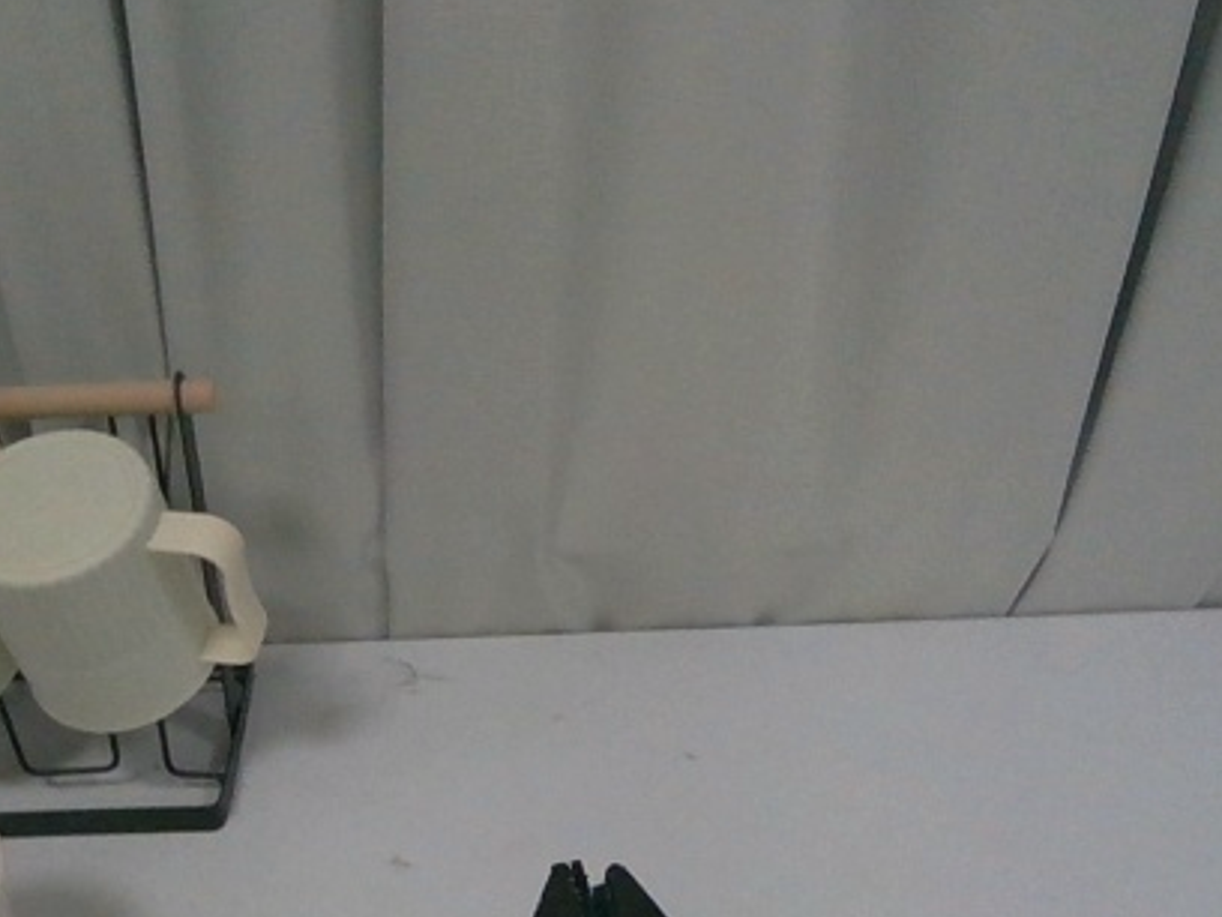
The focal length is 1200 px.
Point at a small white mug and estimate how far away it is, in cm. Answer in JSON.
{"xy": [73, 552], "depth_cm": 41.2}
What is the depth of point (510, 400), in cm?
54.5
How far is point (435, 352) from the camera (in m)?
0.528
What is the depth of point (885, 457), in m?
0.576
